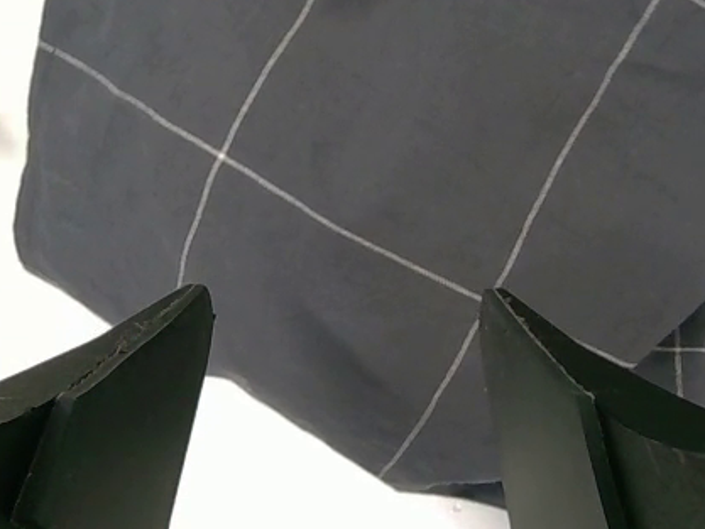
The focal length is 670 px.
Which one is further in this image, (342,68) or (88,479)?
(342,68)

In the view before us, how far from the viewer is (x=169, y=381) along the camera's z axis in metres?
0.123

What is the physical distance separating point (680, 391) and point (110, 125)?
0.660 feet

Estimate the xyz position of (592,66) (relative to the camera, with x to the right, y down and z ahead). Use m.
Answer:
(0.067, -0.055, 0.179)

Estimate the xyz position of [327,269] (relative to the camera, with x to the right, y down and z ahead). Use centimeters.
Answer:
(-0.7, 0.1, 19.9)

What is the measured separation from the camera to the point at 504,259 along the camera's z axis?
7.54 inches

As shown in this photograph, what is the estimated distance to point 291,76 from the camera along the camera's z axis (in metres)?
0.189

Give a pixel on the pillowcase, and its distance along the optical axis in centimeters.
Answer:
[491,70], 18.2 centimeters

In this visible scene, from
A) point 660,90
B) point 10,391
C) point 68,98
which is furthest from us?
point 68,98

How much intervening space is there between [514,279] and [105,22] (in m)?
0.145

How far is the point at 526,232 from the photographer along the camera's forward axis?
18.9 centimetres

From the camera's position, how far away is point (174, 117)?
0.196 meters

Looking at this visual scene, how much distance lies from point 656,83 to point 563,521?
5.35 inches

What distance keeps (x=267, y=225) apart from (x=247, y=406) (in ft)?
0.423

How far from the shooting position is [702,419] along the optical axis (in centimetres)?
7.7

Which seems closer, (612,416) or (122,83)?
(612,416)

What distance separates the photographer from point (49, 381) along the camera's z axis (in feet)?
0.304

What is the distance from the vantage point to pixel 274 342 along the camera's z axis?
211 mm
